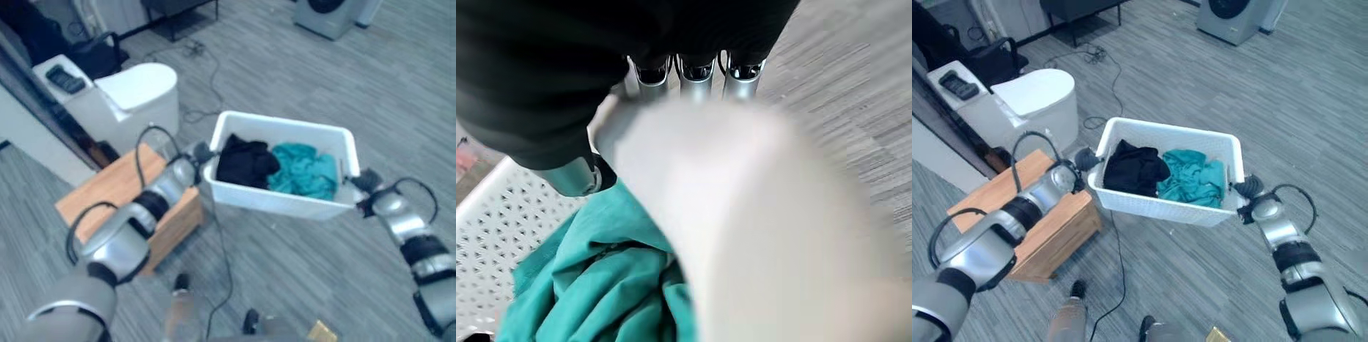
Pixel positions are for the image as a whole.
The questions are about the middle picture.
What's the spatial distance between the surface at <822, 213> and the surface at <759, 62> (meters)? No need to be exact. 0.06 m
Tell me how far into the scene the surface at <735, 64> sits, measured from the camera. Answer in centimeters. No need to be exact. 10 cm
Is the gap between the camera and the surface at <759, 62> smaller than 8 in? yes
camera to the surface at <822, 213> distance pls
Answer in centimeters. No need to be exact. 7 cm
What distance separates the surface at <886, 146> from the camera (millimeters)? 751 mm
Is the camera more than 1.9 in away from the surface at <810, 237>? yes
